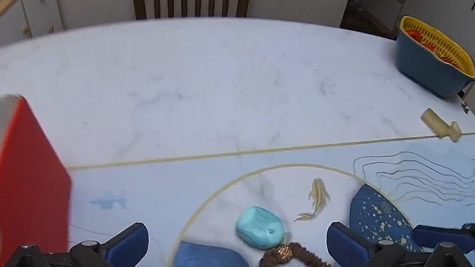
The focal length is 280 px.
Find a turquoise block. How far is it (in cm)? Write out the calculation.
Pixel: (258, 227)
Edges: (240, 215), (281, 242)
Size in pixels = √((281 − 240)² + (242 − 215)²) = 49 px
True size ≈ 3.9 cm
Distance from the camera = focal length × true size ÷ size in pixels = 280 × 3.9 ÷ 49 = 22.3 cm
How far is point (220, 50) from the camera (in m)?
0.392
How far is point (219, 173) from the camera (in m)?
0.264
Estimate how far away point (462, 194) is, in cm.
27.9
